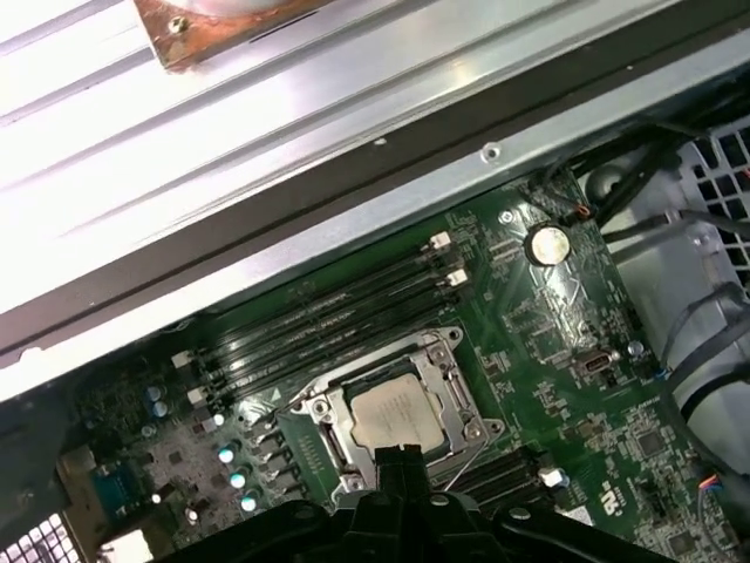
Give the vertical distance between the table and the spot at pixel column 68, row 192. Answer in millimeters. It's 0 millimetres up.
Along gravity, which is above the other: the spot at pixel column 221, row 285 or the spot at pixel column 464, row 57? It's the spot at pixel column 221, row 285.
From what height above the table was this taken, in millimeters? It's 281 millimetres up.
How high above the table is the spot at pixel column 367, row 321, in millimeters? It's 30 millimetres up.
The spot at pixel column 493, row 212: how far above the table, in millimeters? It's 27 millimetres up.
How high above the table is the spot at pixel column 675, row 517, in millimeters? Its height is 35 millimetres.
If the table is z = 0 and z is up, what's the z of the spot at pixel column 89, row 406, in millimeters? Its height is 28 millimetres.
